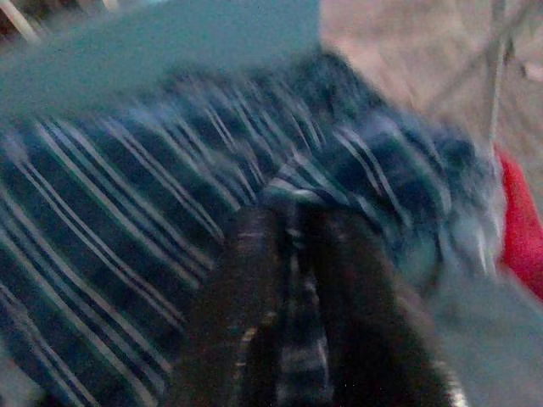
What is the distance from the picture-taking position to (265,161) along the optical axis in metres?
0.16

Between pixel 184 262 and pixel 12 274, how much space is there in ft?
0.23

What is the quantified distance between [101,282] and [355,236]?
10.5 centimetres

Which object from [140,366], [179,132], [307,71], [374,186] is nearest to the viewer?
[374,186]

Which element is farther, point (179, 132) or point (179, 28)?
point (179, 28)

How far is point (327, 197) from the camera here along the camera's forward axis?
8.7 cm

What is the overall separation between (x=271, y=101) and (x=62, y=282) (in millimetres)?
135

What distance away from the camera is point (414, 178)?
9.3 centimetres

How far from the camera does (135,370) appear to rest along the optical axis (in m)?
0.12

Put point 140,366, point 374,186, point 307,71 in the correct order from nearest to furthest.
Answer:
point 374,186 < point 140,366 < point 307,71

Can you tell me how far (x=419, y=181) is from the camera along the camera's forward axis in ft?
0.31

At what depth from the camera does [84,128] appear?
15.6 centimetres

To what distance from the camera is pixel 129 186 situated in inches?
5.60

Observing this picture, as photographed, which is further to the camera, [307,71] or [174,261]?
[307,71]

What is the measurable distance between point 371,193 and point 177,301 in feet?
0.27

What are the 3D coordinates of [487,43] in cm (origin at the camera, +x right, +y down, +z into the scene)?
(36.7, -27.5, 59.1)

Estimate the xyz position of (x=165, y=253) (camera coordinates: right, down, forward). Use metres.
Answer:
(-0.042, 0.019, 0.133)

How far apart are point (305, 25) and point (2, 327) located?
32.5 cm

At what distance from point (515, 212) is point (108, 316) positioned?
0.629 feet

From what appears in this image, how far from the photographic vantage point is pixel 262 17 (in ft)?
1.02

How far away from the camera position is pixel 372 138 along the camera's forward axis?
95 millimetres

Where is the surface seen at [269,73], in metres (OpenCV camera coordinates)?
(-0.004, -0.098, 0.259)
